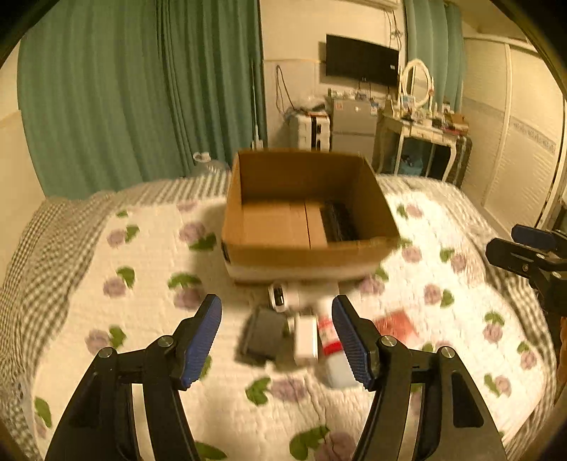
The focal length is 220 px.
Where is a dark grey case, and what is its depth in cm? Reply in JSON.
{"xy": [264, 333], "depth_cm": 24.6}
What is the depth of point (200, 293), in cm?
30.3
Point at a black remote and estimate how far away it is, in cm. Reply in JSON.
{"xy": [338, 222], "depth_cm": 37.3}
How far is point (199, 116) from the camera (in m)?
1.82
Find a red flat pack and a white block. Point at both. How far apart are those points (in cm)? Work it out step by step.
Red flat pack: at (397, 325), depth: about 25.8 cm
White block: at (307, 337), depth: about 23.8 cm
Offset in the image plane: about 13.6 cm
Depth offset = 25.8 - 23.8 = 2.0 cm
Distance = sqrt(offset in the image plane^2 + depth offset^2) = sqrt(13.6^2 + 2.0^2) = 13.7 cm
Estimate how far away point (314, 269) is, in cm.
26.9
